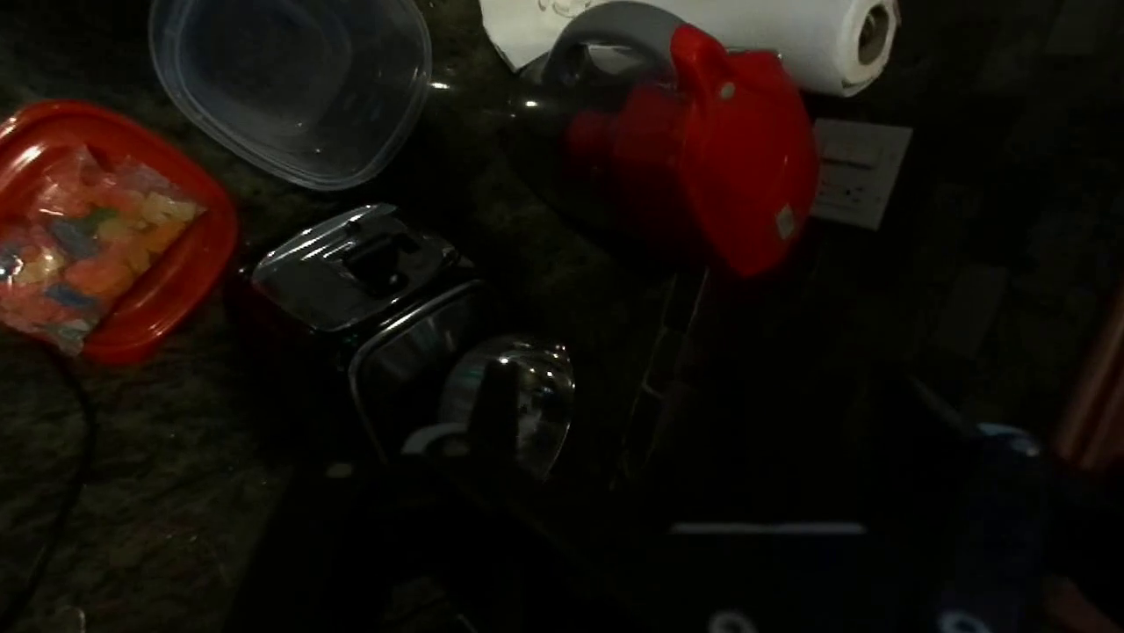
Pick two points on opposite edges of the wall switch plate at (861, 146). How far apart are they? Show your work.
Physical size ≈ 11.4 cm
Edges: (853, 224), (864, 123)
Size in pixels = √((864 − 853)² + (224 − 123)²) = 102 px
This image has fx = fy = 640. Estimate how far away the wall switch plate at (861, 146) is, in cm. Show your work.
Distance = focal length × physical size / size in pixels = 640 × 11.4 / 102 = 71.5 cm
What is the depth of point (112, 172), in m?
0.459
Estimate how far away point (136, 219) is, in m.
0.467
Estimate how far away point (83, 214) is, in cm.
44.7
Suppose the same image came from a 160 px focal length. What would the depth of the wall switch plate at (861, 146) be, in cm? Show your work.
Distance = focal length × physical size / size in pixels = 160 × 11.4 / 102 = 17.9 cm
